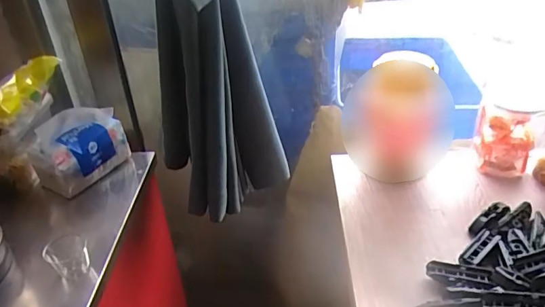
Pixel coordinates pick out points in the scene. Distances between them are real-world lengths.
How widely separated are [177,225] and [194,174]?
2.447 feet

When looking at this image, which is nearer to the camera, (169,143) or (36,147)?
(36,147)

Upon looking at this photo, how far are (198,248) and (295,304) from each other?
365mm

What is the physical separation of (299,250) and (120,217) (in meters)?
0.681

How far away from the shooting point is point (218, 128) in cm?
71.4

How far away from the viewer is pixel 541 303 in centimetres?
43.0

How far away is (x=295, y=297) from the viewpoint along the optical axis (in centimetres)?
136.1

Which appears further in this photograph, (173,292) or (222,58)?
(173,292)

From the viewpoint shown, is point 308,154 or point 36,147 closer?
point 36,147

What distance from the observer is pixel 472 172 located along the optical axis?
673mm

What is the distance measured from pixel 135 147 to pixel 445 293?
653 millimetres

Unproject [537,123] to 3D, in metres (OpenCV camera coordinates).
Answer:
(0.360, -0.041, 0.610)

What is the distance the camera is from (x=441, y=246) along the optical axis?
1.816 ft

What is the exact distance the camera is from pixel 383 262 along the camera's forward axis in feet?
1.789

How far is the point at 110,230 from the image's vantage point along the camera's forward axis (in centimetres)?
72.5

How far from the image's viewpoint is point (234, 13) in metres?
0.634

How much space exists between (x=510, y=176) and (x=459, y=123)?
19.18 inches

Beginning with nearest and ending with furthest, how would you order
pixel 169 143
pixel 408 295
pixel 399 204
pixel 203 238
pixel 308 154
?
pixel 408 295
pixel 399 204
pixel 169 143
pixel 308 154
pixel 203 238

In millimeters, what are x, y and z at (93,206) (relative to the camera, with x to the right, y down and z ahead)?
(-302, 90, 756)

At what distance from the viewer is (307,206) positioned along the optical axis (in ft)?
4.016

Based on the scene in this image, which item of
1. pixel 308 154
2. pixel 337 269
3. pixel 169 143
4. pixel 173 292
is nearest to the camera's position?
pixel 169 143

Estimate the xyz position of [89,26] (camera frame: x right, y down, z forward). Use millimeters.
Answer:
(-317, -219, 775)

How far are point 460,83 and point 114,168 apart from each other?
0.743 m
